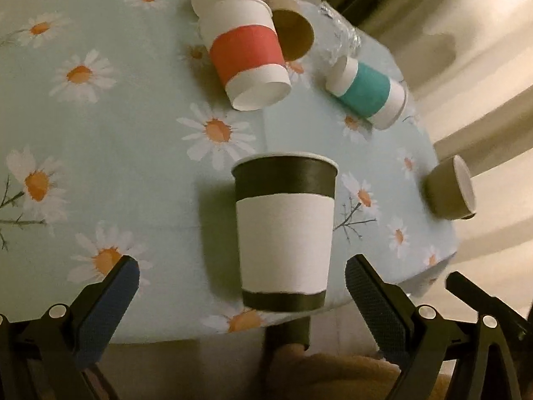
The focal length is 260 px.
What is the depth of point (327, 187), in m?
0.15
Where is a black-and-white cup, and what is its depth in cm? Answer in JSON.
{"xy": [285, 233], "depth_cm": 14.1}
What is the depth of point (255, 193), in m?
0.15
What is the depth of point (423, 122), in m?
0.44
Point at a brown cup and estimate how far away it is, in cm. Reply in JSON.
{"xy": [295, 29], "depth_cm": 24.4}
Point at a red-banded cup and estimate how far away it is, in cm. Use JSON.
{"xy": [247, 61], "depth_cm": 18.7}
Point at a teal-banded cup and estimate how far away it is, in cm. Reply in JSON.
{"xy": [366, 92], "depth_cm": 26.8}
